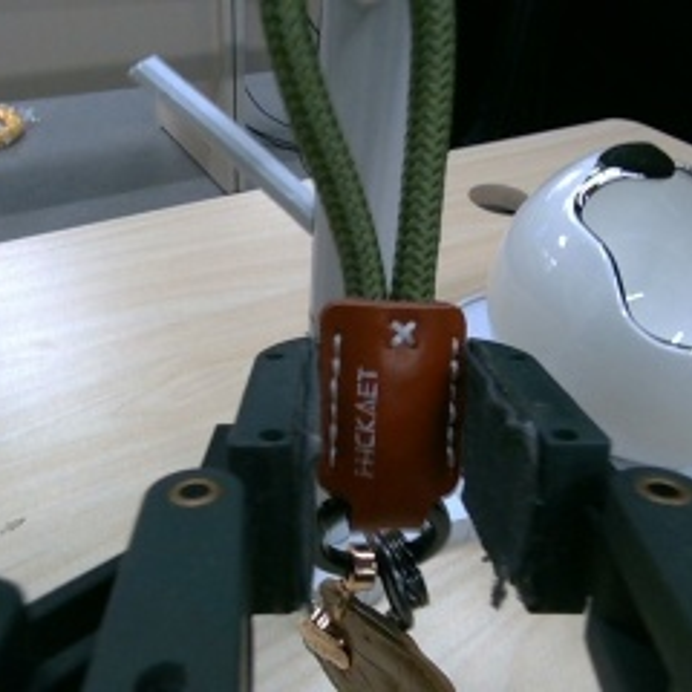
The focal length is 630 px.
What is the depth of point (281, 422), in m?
0.075
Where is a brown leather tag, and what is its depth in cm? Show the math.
Pixel: (393, 344)
Endpoints: (385, 527), (394, 305)
Size in pixels = √((394 - 385)² + (527 - 305)²) = 222 px
Physical size ≈ 3.2 cm
Distance from the camera = focal length × physical size / size in pixels = 630 × 3.2 / 222 = 9.1 cm
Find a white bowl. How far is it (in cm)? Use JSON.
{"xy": [655, 289], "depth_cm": 29.0}
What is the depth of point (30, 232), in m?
1.521
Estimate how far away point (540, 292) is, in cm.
22.4
